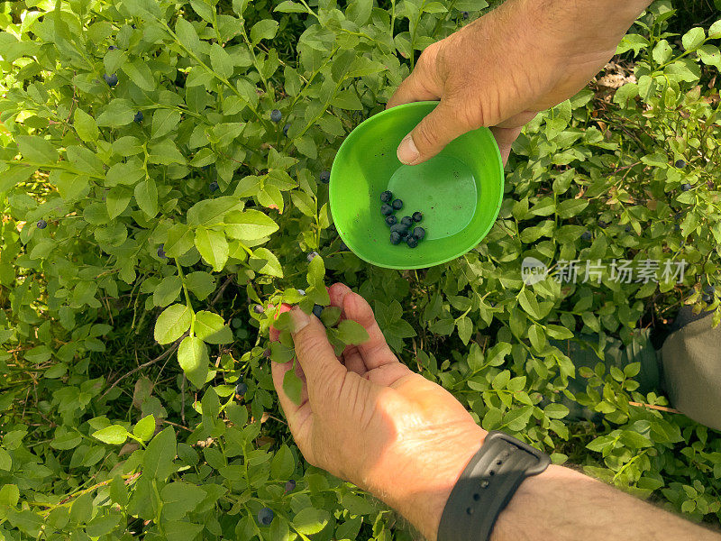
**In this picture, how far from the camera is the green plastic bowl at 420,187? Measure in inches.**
Roughly 19.5 inches.

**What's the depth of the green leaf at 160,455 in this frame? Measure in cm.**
Roughly 33.0 centimeters.

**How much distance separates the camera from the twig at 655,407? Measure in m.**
Roughly 0.524 meters.

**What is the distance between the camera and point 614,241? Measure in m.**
Roughly 0.511 meters.

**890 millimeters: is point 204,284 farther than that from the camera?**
Nope.

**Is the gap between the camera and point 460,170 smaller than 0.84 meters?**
Yep.

